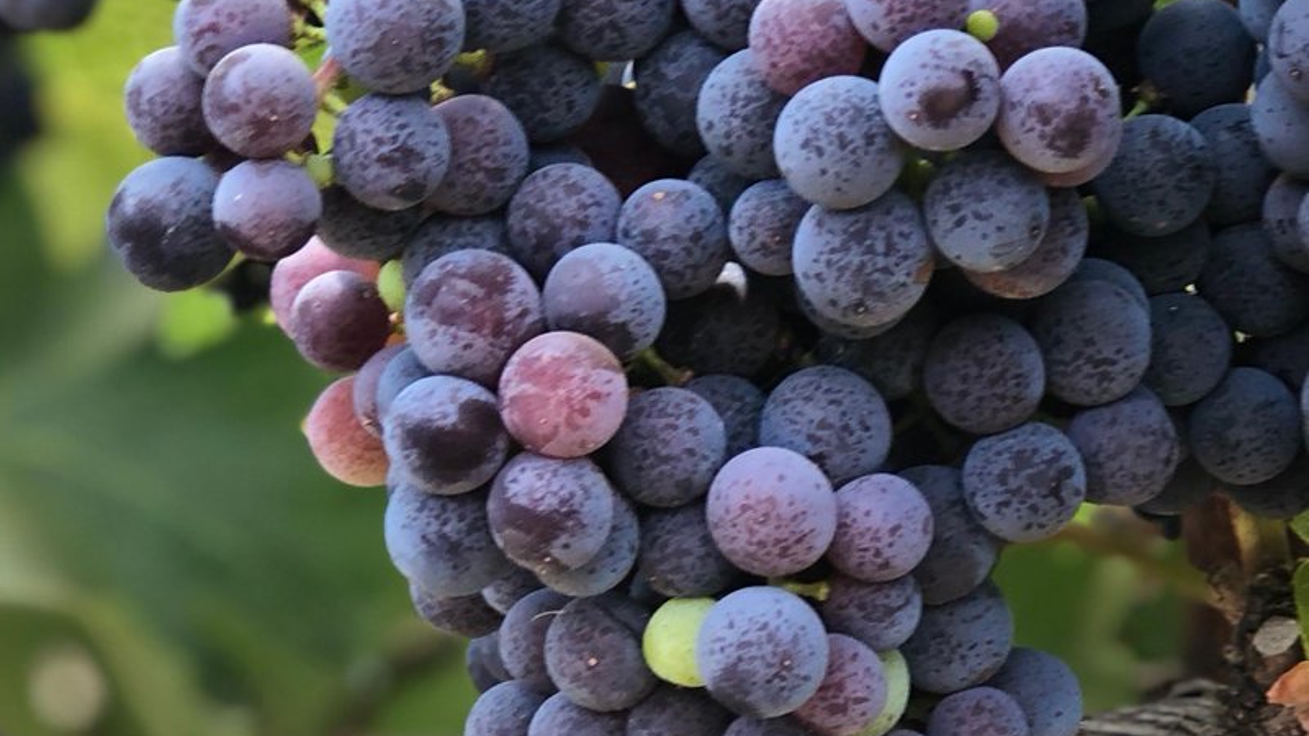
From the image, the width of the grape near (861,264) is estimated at 1.4 cm.
